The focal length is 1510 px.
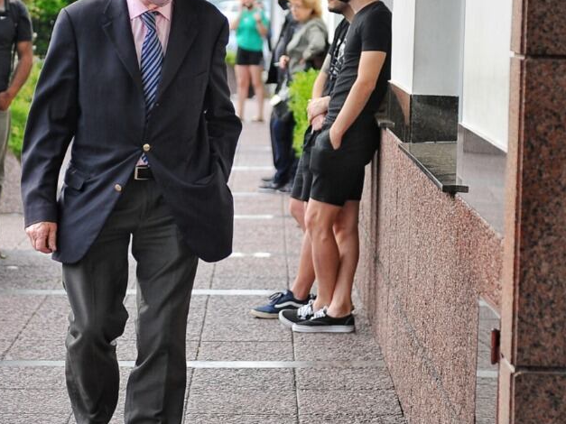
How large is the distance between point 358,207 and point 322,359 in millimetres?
1057

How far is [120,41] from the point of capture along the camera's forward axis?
183 inches

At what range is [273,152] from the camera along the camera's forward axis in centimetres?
1412

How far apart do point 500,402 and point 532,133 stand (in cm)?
71

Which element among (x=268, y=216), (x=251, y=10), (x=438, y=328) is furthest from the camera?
(x=251, y=10)

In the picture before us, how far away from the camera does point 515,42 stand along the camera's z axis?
3577mm

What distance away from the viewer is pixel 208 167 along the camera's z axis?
4755 mm

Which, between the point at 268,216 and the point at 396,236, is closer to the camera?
the point at 396,236

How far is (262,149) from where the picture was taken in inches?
746

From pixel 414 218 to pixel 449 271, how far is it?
1.06m

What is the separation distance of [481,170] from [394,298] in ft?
7.04

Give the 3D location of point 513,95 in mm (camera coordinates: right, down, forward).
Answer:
(545, -277, 3597)

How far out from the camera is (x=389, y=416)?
603cm

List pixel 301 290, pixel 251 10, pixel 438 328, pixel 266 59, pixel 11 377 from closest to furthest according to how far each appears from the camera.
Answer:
pixel 438 328 → pixel 11 377 → pixel 301 290 → pixel 251 10 → pixel 266 59

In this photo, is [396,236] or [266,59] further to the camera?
[266,59]

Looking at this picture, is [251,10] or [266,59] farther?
[266,59]

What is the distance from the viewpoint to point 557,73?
3503 millimetres

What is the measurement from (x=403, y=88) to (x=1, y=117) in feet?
13.5

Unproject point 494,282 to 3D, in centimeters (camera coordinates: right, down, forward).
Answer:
(56, 19, 405)

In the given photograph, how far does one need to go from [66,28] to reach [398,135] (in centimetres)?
263

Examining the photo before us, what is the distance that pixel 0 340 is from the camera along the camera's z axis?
7.41m

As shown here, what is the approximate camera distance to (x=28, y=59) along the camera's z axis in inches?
400

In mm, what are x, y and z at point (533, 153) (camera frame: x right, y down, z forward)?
(580, -135, 3514)
